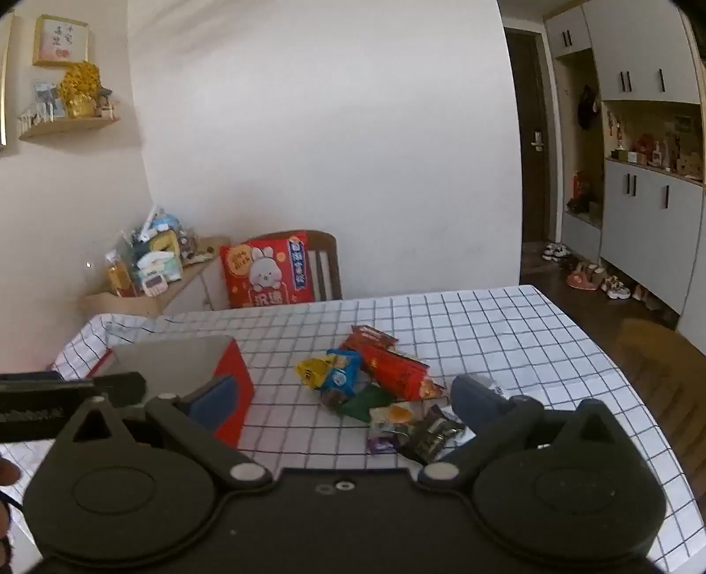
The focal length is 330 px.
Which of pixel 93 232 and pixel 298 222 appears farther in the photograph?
pixel 298 222

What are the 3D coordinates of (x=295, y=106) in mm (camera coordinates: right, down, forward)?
(-198, -751, 1092)

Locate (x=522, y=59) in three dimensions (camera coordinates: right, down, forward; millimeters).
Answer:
(1584, -2184, 2039)

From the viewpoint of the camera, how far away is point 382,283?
1407mm

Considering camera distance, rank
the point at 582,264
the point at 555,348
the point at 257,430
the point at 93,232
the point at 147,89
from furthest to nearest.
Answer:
the point at 582,264
the point at 147,89
the point at 93,232
the point at 555,348
the point at 257,430

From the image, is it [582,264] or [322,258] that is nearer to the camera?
[322,258]

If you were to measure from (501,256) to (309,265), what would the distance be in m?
0.830

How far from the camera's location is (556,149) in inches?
88.41

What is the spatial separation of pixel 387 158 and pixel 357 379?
3.125 ft

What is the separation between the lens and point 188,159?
1185mm

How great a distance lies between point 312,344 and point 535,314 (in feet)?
1.471

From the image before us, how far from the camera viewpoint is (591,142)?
2.030 m

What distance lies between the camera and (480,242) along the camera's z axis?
1304 mm

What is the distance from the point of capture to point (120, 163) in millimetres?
1020

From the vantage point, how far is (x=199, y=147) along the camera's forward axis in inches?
45.87

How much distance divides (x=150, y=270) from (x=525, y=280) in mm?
2405

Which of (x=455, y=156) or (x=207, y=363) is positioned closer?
(x=207, y=363)

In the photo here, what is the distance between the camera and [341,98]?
1.073 metres

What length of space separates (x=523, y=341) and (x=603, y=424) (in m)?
0.521

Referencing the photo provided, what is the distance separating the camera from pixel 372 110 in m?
1.089

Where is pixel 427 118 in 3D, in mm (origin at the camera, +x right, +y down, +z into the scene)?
(308, -698, 1090)

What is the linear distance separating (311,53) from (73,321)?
1.269 m

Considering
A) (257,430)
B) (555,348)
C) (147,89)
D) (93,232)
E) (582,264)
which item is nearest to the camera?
(257,430)
